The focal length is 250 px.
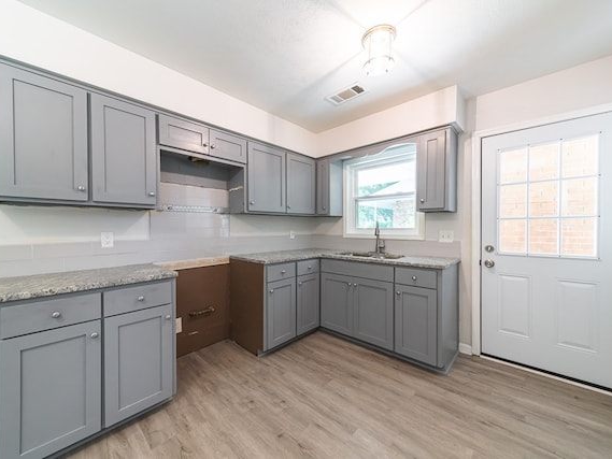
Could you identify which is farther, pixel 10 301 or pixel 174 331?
pixel 174 331

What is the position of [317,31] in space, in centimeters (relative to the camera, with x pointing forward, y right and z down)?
(166, 8, -132)

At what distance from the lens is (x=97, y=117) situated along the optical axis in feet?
5.36

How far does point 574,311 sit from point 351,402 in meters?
1.94

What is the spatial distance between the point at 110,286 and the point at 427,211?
2.71m

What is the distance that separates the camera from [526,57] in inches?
76.2

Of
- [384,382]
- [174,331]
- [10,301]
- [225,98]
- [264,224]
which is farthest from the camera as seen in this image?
[264,224]

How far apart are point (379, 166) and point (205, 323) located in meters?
2.72

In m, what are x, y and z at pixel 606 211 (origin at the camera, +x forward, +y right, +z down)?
(1.94, 2.25, -0.14)

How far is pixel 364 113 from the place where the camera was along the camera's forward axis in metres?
2.87

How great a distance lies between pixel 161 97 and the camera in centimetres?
196

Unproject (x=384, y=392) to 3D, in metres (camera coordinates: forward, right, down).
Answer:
(1.91, 0.59, 1.24)

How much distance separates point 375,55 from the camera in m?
1.61

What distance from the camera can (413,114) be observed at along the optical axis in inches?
100.0

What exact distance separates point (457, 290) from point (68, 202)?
3283mm

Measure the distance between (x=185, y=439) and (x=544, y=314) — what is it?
288 centimetres

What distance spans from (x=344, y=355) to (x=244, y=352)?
3.26 feet

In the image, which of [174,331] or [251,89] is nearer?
[174,331]

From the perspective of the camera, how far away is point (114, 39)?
170 cm

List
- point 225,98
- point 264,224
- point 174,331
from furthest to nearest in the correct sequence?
1. point 264,224
2. point 225,98
3. point 174,331

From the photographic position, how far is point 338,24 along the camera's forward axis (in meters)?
1.60

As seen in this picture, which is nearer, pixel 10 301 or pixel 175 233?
pixel 10 301

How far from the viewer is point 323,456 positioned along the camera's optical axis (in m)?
1.37
